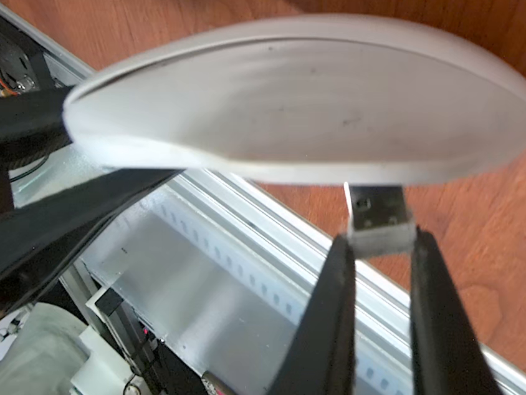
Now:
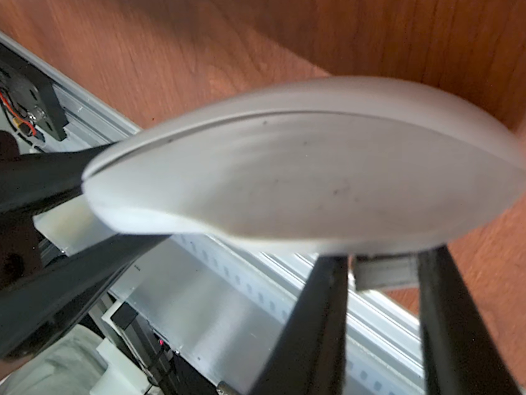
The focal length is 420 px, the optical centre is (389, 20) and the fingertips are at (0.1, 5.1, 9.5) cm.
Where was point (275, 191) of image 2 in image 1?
[280, 119]
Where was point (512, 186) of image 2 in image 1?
out of view
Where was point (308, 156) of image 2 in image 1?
[316, 85]
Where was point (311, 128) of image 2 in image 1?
[320, 55]
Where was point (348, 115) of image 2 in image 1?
[360, 44]
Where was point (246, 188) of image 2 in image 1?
[248, 115]
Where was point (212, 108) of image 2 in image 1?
[213, 33]
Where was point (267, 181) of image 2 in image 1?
[272, 109]
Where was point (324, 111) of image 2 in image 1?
[335, 39]
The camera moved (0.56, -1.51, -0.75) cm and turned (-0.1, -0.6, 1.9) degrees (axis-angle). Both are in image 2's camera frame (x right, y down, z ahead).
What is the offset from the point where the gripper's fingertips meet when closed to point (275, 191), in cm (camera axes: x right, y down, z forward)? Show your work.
Match in image 1: (280, 119)
Lens distortion: small
Corrected for the turn = (280, 119) rotated by (0.1, 0.6, -1.9) degrees = (288, 121)
Shift in y = 121 - 191 = -70 px
Pixels from centre = 121 - 20 = 101 px
Depth = (focal length · move down - pixels from centre · move ahead) / shift = (420 · (-1.51) - 101 · (-0.75)) / (-70) = (-634.2 - (-75.75)) / (-70) = -558.45 / (-70) = 8.0 cm
Right of the camera ≈ -2.2 cm
Down from the camera ≈ 3.0 cm
Offset = (right, down, depth) - fingertips = (-2.2, 3.0, 8.0) - (0.1, 5.1, 9.5) = (-2.3, -2.1, -1.5) cm
Is that point where the fingertips would close? no
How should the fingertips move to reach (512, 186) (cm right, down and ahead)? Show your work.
Match in image 1: out of view, so can't triangulate
Estimated depth ≈ 9.8 cm
Right of the camera ≈ 2.9 cm
Down from the camera ≈ 3.6 cm
Offset = (right, down, depth) - fingertips = (2.9, 3.6, 9.8) - (0.1, 5.1, 9.5) = (2.8, -1.5, 0.3) cm
Is that point where the fingertips would close? maybe
